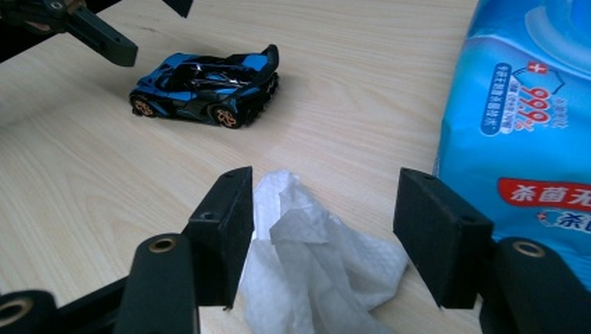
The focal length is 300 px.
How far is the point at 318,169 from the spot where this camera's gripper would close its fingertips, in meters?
0.082

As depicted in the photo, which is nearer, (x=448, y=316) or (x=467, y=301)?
(x=467, y=301)

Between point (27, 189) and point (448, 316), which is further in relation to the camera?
point (27, 189)

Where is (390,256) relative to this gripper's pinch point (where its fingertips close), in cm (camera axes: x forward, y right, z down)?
(2.8, 3.6, 3.5)

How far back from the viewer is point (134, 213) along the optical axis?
201 millimetres

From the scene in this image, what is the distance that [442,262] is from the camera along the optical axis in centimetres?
7.3

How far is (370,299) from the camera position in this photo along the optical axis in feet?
0.435

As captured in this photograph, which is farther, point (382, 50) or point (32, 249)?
point (382, 50)

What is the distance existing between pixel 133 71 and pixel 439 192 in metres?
0.362

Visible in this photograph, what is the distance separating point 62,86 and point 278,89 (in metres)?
0.280

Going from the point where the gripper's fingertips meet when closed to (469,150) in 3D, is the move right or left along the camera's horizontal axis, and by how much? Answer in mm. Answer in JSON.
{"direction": "right", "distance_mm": 54}

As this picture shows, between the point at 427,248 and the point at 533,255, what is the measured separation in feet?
0.080

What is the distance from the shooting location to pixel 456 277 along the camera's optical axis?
7.0 cm

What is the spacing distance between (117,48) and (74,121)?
13.8cm

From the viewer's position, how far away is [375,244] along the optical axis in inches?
5.77

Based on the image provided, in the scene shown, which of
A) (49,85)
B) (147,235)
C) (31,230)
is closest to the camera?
(147,235)

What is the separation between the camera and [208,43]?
0.349m

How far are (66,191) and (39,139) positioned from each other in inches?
3.92

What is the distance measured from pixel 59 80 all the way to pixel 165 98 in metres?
0.230

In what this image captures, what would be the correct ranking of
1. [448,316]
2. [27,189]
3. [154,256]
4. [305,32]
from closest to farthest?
[154,256]
[448,316]
[27,189]
[305,32]

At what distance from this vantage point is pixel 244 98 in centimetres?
22.0

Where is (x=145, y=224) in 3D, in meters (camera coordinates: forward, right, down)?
(0.194, -0.096, 0.037)

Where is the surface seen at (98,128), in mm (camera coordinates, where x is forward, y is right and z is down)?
(279, -182, -35)

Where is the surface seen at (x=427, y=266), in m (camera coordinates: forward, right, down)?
(0.080, 0.035, 0.027)

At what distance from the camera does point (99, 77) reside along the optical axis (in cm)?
35.2

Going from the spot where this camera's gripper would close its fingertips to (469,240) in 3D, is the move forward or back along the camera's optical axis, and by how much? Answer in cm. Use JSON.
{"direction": "back", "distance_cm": 4.5}

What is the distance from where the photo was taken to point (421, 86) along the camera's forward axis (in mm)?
224
